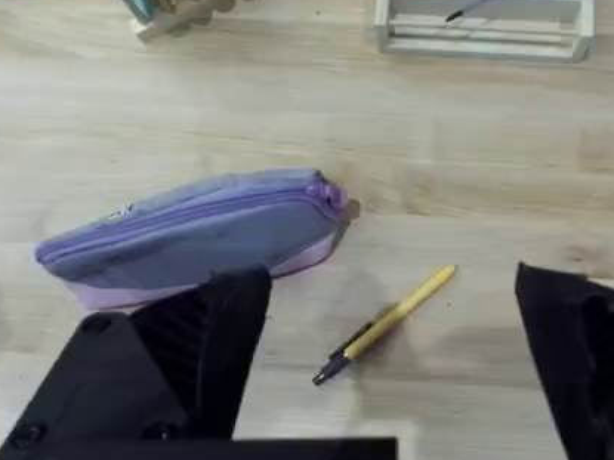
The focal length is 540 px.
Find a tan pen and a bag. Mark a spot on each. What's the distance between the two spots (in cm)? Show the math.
Tan pen: at (386, 324), depth: about 43.4 cm
Bag: at (193, 232), depth: about 37.1 cm
Gap in the image plane: about 15.1 cm
Depth gap = 43.4 - 37.1 = 6.3 cm
Total distance = sqrt(gap in the image plane^2 + depth gap^2) = sqrt(15.1^2 + 6.3^2) = 16.4 cm
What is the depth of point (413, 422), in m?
0.424
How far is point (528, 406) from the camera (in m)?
0.424
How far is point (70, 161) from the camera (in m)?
0.486
